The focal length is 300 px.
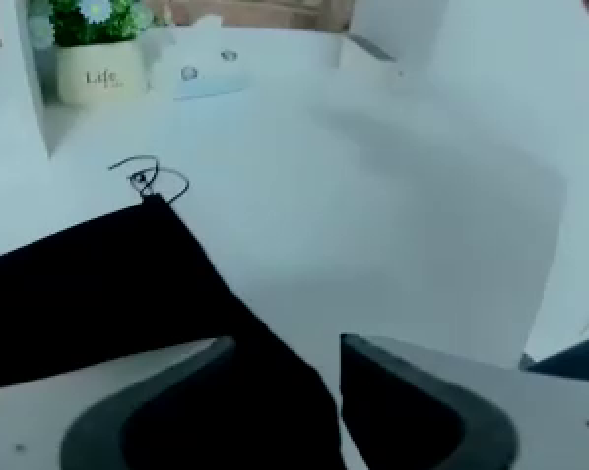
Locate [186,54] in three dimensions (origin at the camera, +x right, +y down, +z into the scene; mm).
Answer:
(-150, -246, 346)

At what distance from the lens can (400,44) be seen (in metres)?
0.579

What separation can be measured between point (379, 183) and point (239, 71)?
27.4 cm

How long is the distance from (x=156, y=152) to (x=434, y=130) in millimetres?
418

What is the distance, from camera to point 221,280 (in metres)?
0.183

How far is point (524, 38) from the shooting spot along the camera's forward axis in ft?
1.300

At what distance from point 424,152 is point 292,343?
0.324m

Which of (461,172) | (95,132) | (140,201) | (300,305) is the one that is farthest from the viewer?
(461,172)

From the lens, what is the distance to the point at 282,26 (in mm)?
600

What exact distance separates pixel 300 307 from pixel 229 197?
4.43 inches

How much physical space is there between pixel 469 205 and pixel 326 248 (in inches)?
7.56

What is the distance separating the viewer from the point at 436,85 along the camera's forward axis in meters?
0.565

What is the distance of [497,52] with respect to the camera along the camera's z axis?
17.47 inches

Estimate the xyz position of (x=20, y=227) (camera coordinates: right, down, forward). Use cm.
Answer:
(-20.2, 0.0, 17.3)

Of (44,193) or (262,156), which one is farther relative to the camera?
(262,156)

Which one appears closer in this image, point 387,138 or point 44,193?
point 44,193

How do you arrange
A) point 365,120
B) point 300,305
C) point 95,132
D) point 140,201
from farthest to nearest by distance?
point 365,120
point 95,132
point 140,201
point 300,305

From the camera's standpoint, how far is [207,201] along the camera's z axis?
0.232 metres

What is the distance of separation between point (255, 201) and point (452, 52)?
570 mm

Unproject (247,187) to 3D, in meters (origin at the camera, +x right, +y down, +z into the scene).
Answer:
(-0.041, -0.041, 0.254)

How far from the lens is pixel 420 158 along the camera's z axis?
14.10 inches

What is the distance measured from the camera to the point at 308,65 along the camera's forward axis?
603 mm

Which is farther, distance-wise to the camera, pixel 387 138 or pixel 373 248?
pixel 387 138
